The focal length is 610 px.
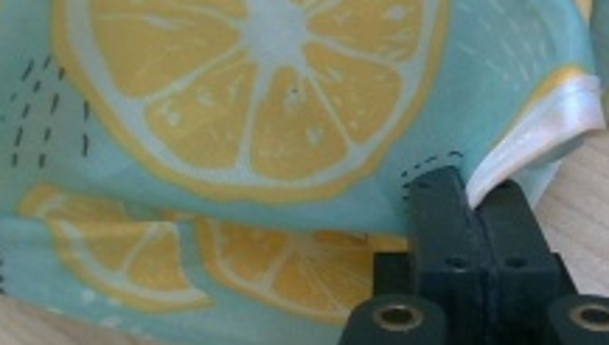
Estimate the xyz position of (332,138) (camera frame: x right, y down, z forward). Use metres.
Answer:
(0.005, -0.005, 0.093)

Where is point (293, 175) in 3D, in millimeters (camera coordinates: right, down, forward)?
(-1, 0, 93)

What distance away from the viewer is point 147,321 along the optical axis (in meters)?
0.100

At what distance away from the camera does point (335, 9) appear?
8.9 centimetres

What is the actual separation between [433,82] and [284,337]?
4.7cm

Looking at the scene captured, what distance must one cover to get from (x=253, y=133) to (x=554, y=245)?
7.1cm

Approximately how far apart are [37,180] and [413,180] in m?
0.055

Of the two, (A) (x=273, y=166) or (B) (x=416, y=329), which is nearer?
(B) (x=416, y=329)

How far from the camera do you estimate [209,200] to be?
0.320ft

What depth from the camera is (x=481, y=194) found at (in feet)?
0.312

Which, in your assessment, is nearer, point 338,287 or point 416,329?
point 416,329

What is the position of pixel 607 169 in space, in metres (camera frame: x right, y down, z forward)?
(0.068, -0.001, 0.128)

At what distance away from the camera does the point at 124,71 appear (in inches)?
3.57

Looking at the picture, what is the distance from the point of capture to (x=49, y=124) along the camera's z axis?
0.092 m

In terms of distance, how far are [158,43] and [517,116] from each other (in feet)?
0.178

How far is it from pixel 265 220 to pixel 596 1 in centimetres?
8.6

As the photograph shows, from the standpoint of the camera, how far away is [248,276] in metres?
0.100

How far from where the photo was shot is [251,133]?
0.092 meters

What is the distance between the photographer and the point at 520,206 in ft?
0.299

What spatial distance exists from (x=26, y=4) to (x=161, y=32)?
1.7 centimetres

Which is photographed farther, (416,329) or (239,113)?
(239,113)
